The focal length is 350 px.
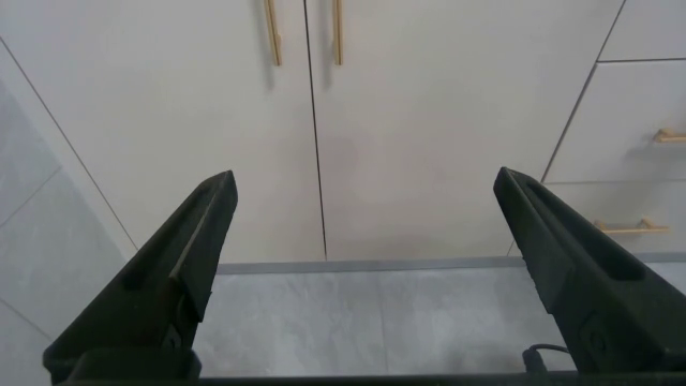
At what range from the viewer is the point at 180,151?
0.548m

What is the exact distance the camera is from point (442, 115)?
0.514 m

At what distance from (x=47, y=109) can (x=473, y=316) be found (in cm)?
89.0

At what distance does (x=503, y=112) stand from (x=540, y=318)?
550 millimetres

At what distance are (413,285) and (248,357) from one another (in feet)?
1.369

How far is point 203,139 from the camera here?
533 mm

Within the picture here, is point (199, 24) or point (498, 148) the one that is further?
point (498, 148)

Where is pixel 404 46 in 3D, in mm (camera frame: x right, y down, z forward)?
(79, -192, 446)

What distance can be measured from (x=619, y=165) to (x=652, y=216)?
18.0 centimetres

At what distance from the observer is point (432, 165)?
1.884ft

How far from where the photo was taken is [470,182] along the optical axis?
1.972ft

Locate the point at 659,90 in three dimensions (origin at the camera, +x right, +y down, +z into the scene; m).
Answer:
(0.449, -0.151, 0.493)

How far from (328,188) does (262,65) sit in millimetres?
227

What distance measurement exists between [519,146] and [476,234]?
8.20 inches

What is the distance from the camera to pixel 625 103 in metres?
0.505

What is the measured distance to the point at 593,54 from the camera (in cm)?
45.6

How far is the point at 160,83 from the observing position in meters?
0.473

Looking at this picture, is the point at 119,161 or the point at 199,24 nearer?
the point at 199,24

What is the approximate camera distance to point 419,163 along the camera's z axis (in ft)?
1.871

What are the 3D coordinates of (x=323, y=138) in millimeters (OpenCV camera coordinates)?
(-30, -89, 536)
